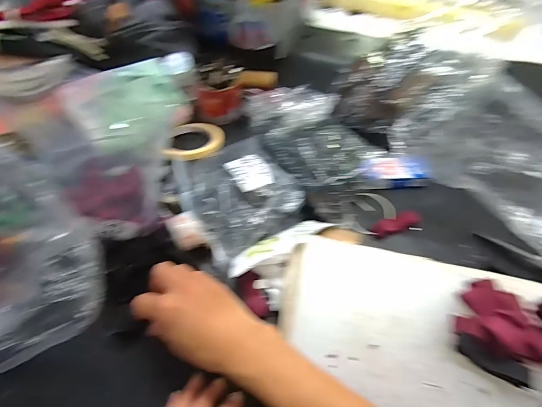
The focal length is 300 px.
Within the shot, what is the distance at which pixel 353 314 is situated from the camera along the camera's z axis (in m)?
0.302

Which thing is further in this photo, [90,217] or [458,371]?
[90,217]

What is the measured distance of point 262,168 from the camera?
1.269 ft

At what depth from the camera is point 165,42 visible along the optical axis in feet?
1.448

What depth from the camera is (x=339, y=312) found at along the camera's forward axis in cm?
30.2

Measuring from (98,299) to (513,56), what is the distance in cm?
85.3

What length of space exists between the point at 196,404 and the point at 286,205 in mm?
229

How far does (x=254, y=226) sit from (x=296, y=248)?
6.3 centimetres

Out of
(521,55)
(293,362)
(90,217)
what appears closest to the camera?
(293,362)

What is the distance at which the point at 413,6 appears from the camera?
61.2 cm

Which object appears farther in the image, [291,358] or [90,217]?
[90,217]

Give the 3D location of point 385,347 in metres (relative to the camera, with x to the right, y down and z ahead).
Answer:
(0.105, 0.132, 0.286)

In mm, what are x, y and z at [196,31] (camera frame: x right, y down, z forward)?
(-116, -264, 462)

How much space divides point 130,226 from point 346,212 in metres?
0.276

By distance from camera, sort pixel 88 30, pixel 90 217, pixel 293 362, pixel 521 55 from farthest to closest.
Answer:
pixel 521 55 > pixel 88 30 > pixel 90 217 > pixel 293 362

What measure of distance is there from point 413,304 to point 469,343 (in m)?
0.053

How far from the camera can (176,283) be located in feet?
0.919

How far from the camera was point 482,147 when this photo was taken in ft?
1.444

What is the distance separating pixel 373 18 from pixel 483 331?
58.4 cm

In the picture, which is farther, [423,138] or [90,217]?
[423,138]

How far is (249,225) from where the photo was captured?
14.69 inches

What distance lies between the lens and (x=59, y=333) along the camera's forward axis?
184mm

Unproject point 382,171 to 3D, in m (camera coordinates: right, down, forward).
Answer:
(0.158, -0.046, 0.443)
